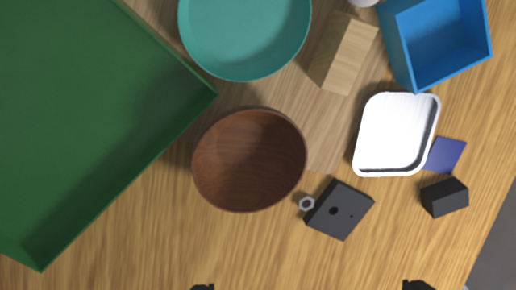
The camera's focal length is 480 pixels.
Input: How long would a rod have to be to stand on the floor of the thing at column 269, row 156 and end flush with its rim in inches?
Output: 1.8 in
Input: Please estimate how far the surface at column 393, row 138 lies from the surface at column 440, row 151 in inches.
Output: 3.1 in
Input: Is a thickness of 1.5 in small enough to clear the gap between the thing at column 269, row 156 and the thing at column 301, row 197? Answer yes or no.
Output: yes
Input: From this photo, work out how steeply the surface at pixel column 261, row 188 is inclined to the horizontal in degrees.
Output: 55 degrees
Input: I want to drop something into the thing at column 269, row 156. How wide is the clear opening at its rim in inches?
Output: 4.6 in
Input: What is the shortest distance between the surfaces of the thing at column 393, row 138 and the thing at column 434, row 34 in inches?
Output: 0.3 in
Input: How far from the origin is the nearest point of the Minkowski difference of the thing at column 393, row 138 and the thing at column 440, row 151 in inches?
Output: 0.4 in
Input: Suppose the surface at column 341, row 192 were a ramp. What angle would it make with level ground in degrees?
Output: 0 degrees
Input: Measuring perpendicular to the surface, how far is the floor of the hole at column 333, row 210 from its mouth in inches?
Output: 0.4 in
